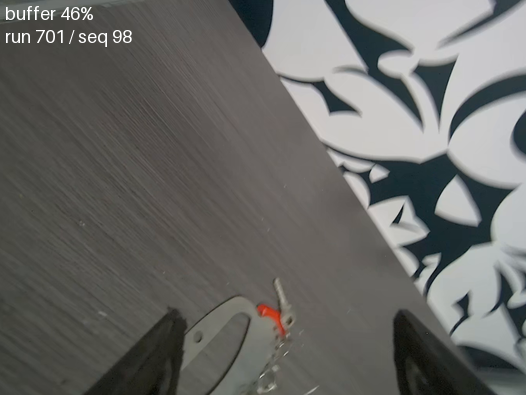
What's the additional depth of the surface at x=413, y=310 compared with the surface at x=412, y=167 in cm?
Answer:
7.3
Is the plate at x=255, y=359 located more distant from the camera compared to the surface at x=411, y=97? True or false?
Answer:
false
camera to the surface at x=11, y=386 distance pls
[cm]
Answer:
16.9
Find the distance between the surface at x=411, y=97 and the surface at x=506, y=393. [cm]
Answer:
85.6
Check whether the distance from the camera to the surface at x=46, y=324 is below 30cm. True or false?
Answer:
true
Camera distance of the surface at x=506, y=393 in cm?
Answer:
71.1
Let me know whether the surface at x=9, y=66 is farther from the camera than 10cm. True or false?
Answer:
true
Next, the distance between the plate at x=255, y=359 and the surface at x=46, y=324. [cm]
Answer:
17.6
